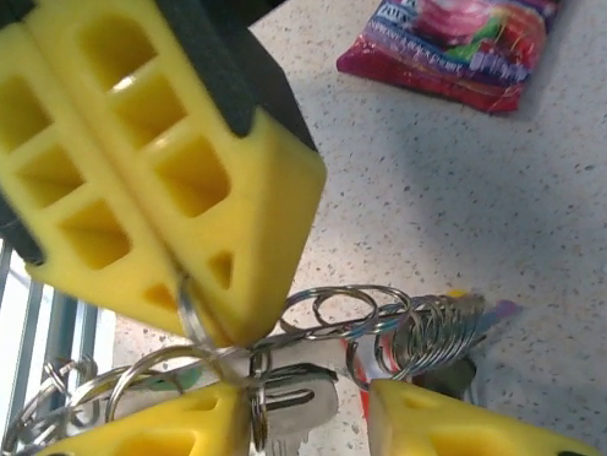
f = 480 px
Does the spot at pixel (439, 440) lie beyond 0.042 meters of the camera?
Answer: yes
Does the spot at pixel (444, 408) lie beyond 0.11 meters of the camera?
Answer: no
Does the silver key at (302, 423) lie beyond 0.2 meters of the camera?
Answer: no
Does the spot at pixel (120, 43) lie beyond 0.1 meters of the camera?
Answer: no
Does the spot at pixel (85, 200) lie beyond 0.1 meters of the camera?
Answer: no
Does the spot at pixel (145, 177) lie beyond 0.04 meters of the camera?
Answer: yes
